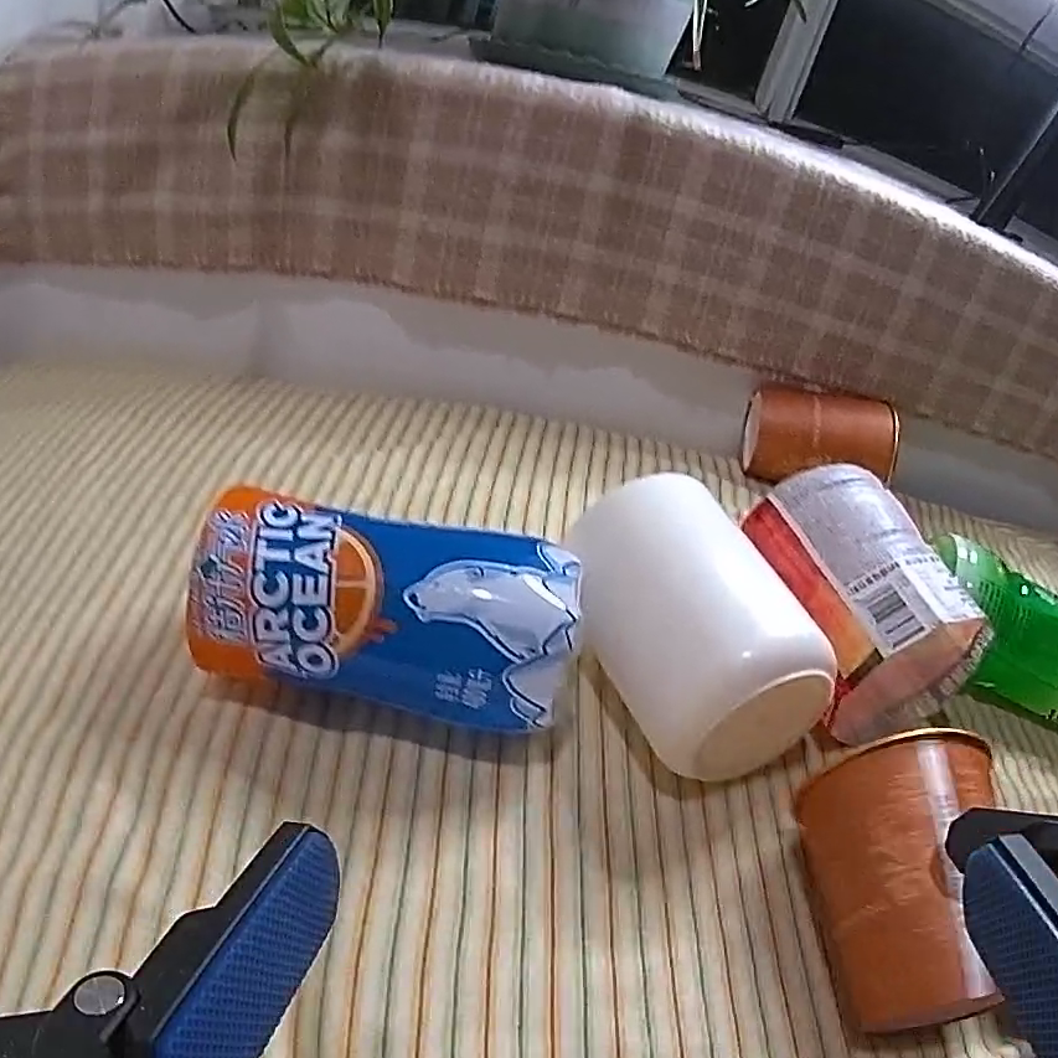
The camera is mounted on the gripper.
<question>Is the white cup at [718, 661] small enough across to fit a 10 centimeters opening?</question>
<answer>yes</answer>
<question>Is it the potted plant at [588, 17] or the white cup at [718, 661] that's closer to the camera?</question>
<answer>The white cup is nearer the lens.</answer>
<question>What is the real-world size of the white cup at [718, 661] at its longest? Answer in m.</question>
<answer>0.11 meters.</answer>
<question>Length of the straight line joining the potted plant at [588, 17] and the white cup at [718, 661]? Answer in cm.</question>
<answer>It comes to 41 centimeters.</answer>
